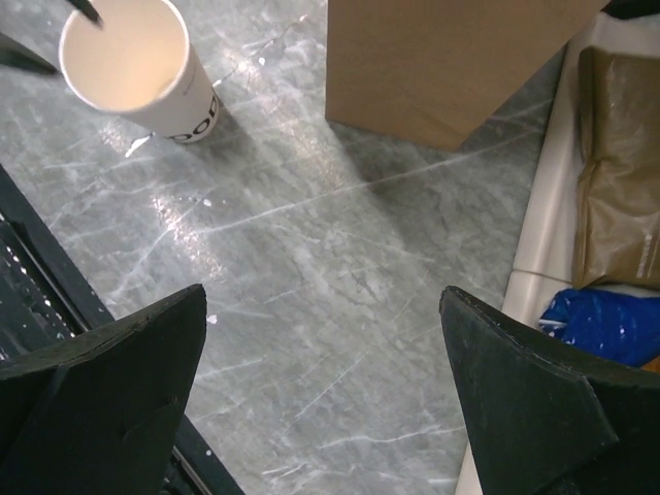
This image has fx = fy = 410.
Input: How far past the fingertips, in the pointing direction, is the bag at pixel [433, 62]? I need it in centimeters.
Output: 14.9 cm
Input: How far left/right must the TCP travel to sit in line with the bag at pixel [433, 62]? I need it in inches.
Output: 2.3 in to the right
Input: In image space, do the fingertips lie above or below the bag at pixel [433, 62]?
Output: below
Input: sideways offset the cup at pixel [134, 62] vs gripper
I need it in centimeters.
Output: 16.2 cm to the left
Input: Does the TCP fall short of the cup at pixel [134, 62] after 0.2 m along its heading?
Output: yep
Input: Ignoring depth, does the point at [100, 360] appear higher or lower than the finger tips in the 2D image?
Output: lower
